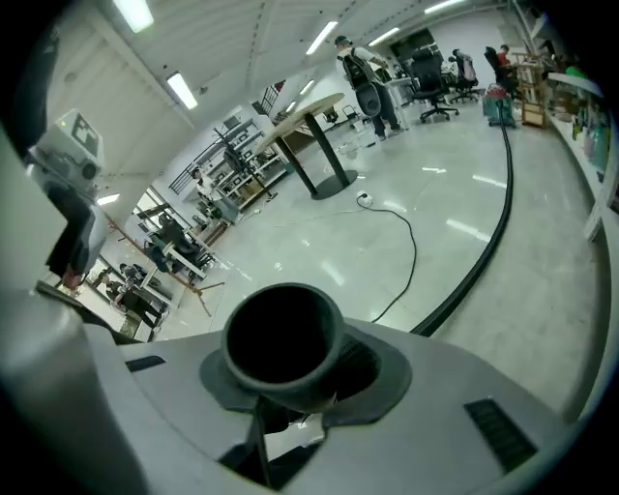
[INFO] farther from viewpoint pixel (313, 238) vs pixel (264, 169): pixel (264, 169)
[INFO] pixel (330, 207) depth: 128 cm
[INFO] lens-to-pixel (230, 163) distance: 238 cm
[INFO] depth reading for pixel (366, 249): 75 cm
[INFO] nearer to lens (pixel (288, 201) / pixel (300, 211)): pixel (300, 211)
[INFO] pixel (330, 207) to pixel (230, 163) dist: 232 cm
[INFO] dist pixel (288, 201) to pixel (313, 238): 122 cm
